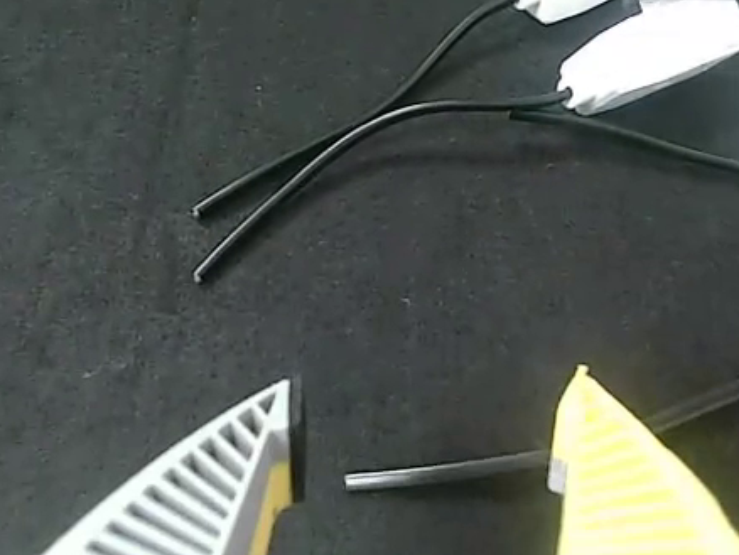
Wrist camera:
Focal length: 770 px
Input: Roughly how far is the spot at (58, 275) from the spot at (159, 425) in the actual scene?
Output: It comes to 5.6 centimetres.
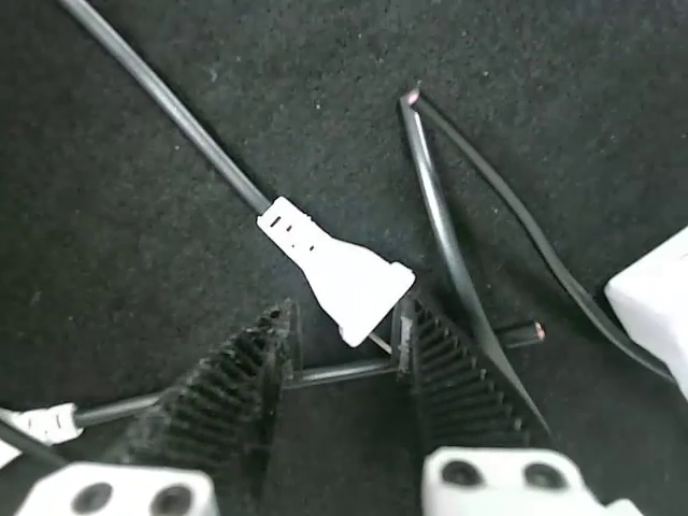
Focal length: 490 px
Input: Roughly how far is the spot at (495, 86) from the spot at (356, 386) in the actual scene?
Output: It comes to 8.6 centimetres.
